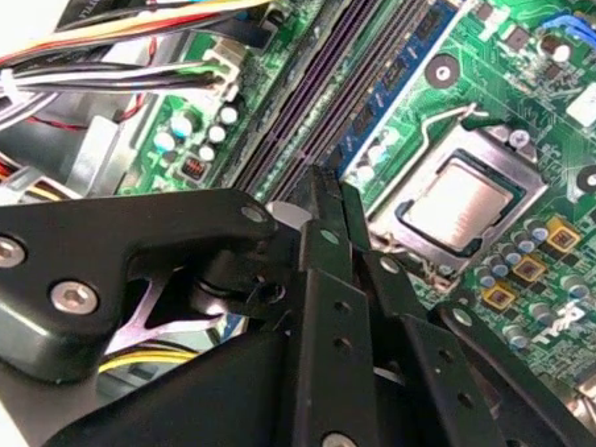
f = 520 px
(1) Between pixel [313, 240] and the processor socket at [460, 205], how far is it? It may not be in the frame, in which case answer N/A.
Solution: 0.106 m
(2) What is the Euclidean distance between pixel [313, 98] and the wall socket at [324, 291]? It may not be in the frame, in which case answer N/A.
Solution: N/A
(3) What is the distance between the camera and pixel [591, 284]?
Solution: 0.230 m
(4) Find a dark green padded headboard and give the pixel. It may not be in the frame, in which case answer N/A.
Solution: N/A
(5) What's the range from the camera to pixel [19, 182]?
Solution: 0.191 m
